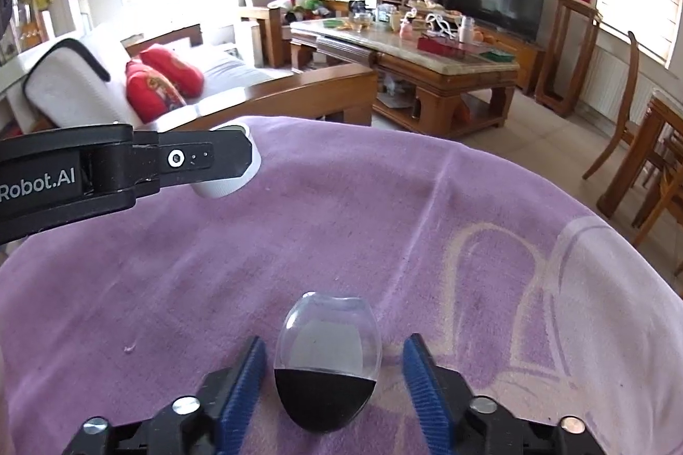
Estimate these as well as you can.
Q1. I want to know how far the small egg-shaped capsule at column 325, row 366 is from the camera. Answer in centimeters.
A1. 10.9 cm

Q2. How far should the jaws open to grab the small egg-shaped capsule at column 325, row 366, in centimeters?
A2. 3.7 cm

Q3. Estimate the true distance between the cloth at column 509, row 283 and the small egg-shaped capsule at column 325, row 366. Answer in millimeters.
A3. 95 mm

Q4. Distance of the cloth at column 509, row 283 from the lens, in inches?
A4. 5.3 in

